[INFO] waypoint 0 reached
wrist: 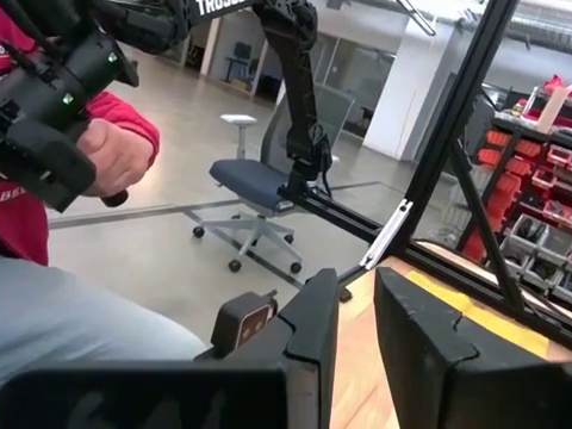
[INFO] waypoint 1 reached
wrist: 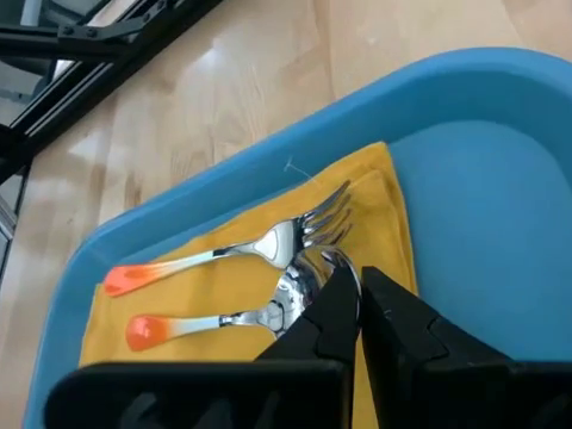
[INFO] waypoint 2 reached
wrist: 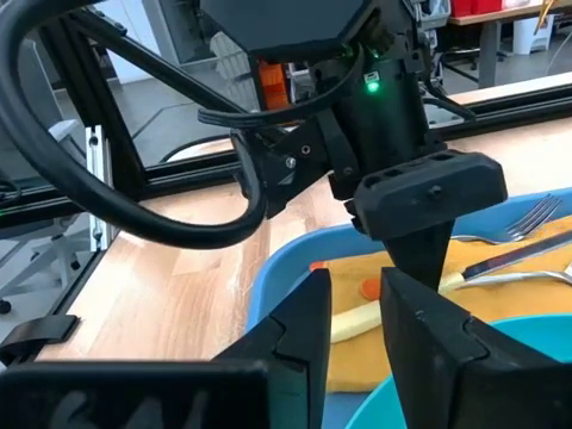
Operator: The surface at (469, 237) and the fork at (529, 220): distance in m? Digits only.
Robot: 0.05
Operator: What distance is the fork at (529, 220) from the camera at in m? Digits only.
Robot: 0.29
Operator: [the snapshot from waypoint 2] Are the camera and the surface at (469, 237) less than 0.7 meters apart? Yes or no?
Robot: Yes.
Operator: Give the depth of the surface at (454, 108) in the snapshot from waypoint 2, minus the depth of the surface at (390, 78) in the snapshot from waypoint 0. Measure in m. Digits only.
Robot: -5.00
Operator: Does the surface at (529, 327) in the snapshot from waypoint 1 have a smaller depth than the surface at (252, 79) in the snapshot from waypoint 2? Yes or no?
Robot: Yes.
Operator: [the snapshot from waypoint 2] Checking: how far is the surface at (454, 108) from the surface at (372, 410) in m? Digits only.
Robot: 0.41
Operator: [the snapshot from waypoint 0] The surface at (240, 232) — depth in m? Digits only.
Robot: 2.55
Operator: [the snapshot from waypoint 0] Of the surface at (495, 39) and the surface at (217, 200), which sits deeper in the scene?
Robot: surface at (217, 200)
